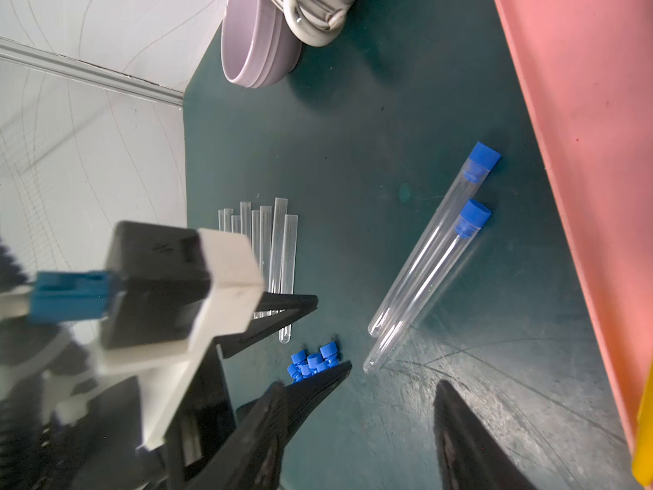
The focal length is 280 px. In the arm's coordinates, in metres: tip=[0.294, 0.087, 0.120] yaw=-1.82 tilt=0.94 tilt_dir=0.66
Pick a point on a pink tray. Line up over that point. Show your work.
Pink tray: pixel (627, 131)
Where the gripper would land: (493, 336)
Error right in the image ~ 0.065 m
Error up in the image ~ 0.101 m
Image right, in the arm's axes = (cos(yaw), sin(yaw)) = (cos(-1.82), sin(-1.82)) = (-0.247, -0.969)
Image up, in the arm's axes = (-sin(yaw), cos(yaw)) = (0.969, -0.247)
Move = error right * image right + error up * image up = 0.065 * (-0.247, -0.969) + 0.101 * (0.969, -0.247) = (0.082, -0.088) m
Goal = tip + move = (0.294, 0.087) + (0.082, -0.088) = (0.376, -0.001) m
Length of the move = sqrt(0.082**2 + (-0.088)**2) = 0.120 m
Lined up already (within 0.02 m)? 0.120 >= 0.02, so no
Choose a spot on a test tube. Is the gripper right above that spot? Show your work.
Test tube: pixel (481, 160)
Where the gripper would land: (493, 336)
Error right in the image ~ 0.001 m
Error up in the image ~ 0.102 m
Image right, in the arm's axes = (cos(yaw), sin(yaw)) = (cos(-1.82), sin(-1.82)) = (-0.247, -0.969)
Image up, in the arm's axes = (-sin(yaw), cos(yaw)) = (0.969, -0.247)
Move = error right * image right + error up * image up = 0.001 * (-0.247, -0.969) + 0.102 * (0.969, -0.247) = (0.099, -0.026) m
Goal = tip + move = (0.294, 0.087) + (0.099, -0.026) = (0.393, 0.061) m
Length of the move = sqrt(0.099**2 + (-0.026)**2) = 0.102 m
Lined up (within 0.02 m)? 0.102 >= 0.02, so no
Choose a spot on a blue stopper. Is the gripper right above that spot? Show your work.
Blue stopper: pixel (476, 213)
Where the gripper would land: (493, 336)
Error right in the image ~ -0.004 m
Error up in the image ~ 0.071 m
Image right, in the arm's axes = (cos(yaw), sin(yaw)) = (cos(-1.82), sin(-1.82)) = (-0.247, -0.969)
Image up, in the arm's axes = (-sin(yaw), cos(yaw)) = (0.969, -0.247)
Move = error right * image right + error up * image up = -0.004 * (-0.247, -0.969) + 0.071 * (0.969, -0.247) = (0.070, -0.014) m
Goal = tip + move = (0.294, 0.087) + (0.070, -0.014) = (0.364, 0.073) m
Length of the move = sqrt(0.070**2 + (-0.014)**2) = 0.071 m
Lined up (within 0.02 m)? 0.071 >= 0.02, so no
